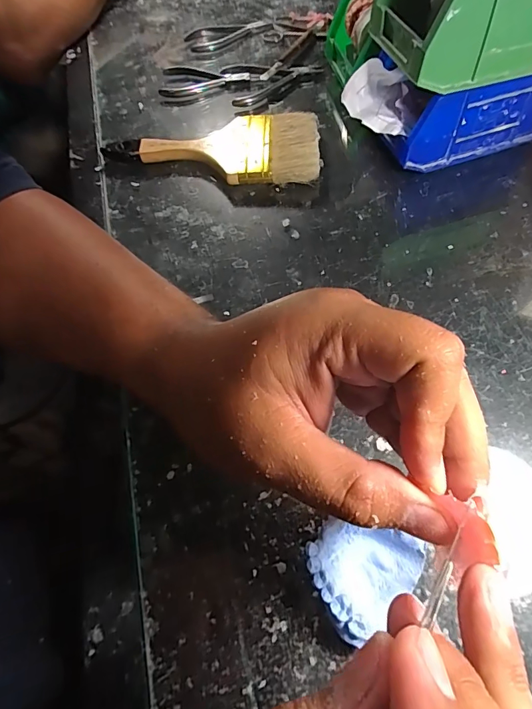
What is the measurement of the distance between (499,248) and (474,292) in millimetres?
57

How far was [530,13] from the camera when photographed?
0.264 metres

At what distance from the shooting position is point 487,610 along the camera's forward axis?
0.431 ft

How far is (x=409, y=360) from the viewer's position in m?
0.138

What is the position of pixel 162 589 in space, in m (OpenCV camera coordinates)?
(-0.057, 0.131, 0.273)

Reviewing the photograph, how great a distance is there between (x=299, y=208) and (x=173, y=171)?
0.144 meters

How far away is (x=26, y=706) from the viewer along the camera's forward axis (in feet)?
0.816

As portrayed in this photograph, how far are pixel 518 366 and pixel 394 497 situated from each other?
21.2 centimetres

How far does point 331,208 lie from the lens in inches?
14.90

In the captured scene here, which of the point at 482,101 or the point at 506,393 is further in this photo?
the point at 482,101

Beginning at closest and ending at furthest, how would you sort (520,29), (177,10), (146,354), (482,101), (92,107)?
(146,354), (520,29), (482,101), (92,107), (177,10)

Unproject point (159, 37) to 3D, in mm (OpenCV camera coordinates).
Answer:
(-156, -466, 566)

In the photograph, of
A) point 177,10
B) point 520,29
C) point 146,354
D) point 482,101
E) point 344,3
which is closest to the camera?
point 146,354

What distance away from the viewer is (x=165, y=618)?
0.268m

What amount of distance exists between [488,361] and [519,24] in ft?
0.859

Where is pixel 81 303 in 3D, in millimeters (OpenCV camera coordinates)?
(-103, -31, 248)

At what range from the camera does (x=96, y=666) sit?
264 mm

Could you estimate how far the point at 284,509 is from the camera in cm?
28.1

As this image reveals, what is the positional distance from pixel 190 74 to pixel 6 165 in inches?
11.53

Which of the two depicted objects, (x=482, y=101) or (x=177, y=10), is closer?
(x=482, y=101)

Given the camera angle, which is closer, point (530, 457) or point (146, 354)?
point (146, 354)

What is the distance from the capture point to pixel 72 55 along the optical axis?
0.541m

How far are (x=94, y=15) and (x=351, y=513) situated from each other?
734mm
